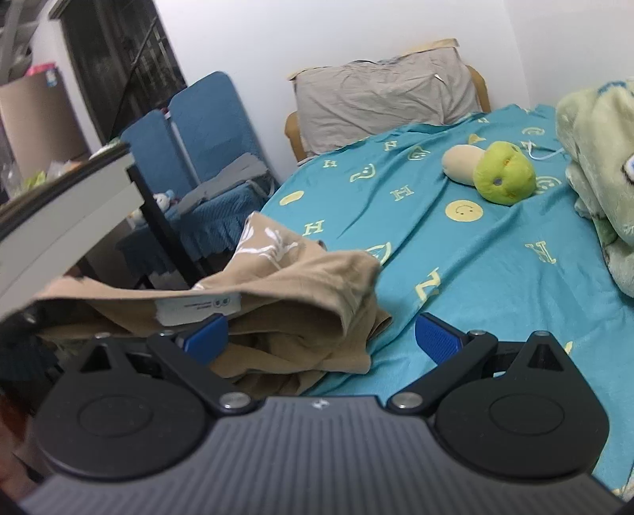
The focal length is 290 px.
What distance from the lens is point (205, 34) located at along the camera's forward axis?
3.453 feet

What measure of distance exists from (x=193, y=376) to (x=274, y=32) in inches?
53.85

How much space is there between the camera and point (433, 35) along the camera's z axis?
0.916 metres

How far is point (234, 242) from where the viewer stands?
1141 millimetres

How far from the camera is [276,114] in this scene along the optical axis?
1.238 m

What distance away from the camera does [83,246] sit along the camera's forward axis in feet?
1.800

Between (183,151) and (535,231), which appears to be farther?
(183,151)

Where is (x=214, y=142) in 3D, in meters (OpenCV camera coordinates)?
(-0.523, -0.499, 1.301)

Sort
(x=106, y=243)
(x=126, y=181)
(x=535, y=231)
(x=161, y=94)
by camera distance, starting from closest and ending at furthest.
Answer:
(x=535, y=231) → (x=126, y=181) → (x=161, y=94) → (x=106, y=243)

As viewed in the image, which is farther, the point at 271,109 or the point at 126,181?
the point at 271,109

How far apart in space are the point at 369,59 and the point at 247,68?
21.40 inches

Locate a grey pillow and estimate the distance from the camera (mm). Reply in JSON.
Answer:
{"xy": [380, 90], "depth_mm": 918}

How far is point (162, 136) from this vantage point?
131.3cm

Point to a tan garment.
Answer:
(300,301)

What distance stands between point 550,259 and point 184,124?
1.504 meters

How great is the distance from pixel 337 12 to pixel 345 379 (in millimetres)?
1284

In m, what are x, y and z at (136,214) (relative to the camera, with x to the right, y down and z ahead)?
(-0.927, -0.156, 1.257)

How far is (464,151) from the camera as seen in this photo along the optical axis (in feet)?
1.642

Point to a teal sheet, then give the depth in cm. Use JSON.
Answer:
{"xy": [475, 254], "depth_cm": 35.2}

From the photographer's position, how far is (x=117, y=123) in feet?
4.717

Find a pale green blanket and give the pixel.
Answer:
(598, 166)
